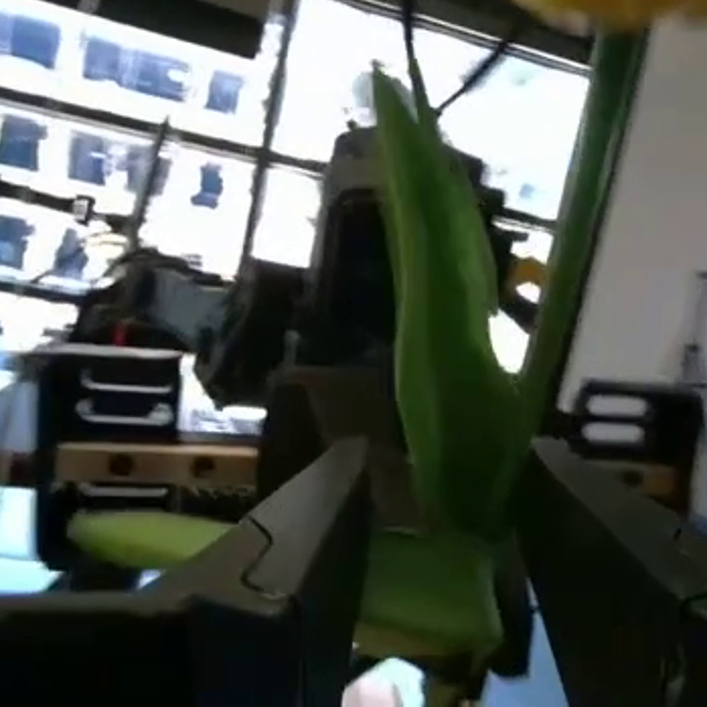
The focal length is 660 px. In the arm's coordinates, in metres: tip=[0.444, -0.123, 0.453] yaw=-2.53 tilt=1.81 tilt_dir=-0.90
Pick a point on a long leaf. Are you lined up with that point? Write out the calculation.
Long leaf: pixel (450, 444)
Spot straight below the gripper: (413, 617)
Error right in the picture ~ -0.001 m
Error up in the picture ~ 0.004 m
Picture right, in the arm's axes = (cos(yaw), sin(yaw)) = (cos(-2.53), sin(-2.53)) = (-0.819, -0.574)
Picture up, in the arm's axes = (-sin(yaw), cos(yaw)) = (0.574, -0.819)
Move = error right * picture right + error up * picture up = -0.001 * (-0.819, -0.574) + 0.004 * (0.574, -0.819) = (0.003, -0.003) m
Target = tip + move = (0.444, -0.123) + (0.003, -0.003) = (0.447, -0.126) m
Distance to move = sqrt(0.003**2 + (-0.003)**2) = 0.004 m
Lined up (within 0.02 m)? 0.004 < 0.02, so yes
